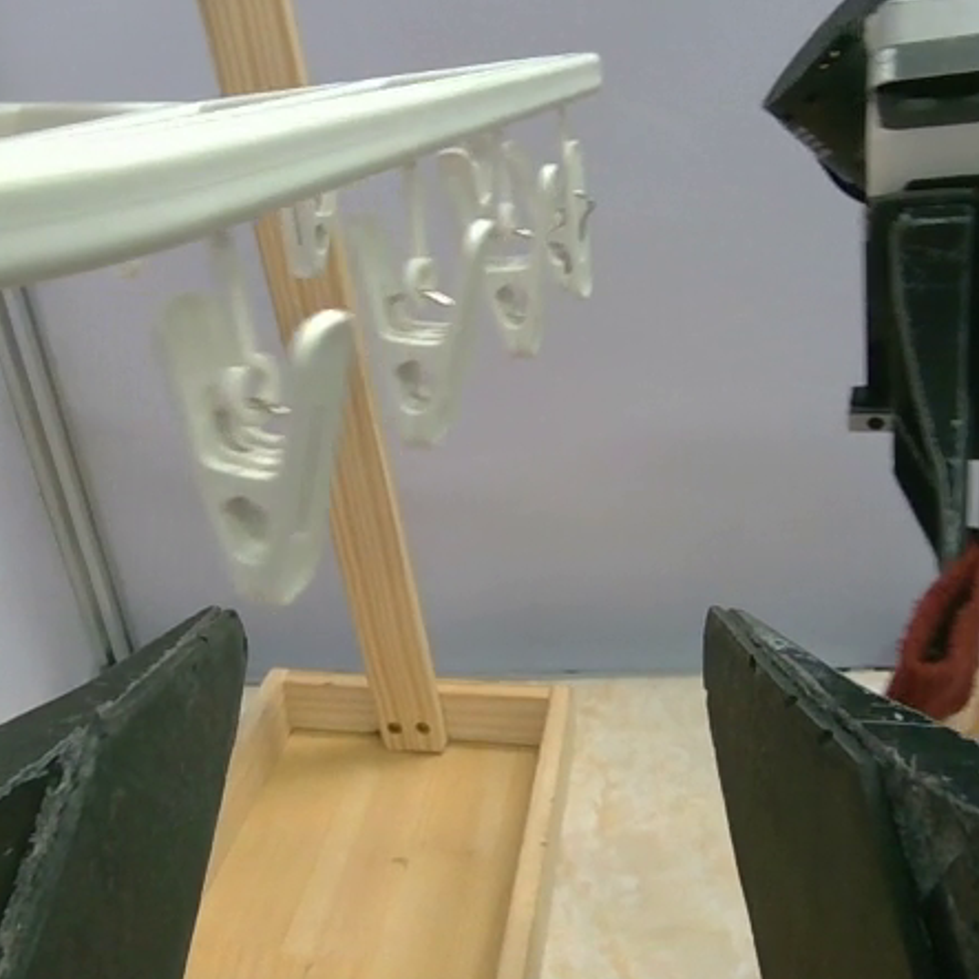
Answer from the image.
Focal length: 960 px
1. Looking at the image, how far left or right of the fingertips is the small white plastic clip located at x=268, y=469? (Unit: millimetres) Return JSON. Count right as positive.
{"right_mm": -33}
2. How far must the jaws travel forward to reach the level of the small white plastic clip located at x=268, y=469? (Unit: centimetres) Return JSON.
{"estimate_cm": 2.5}
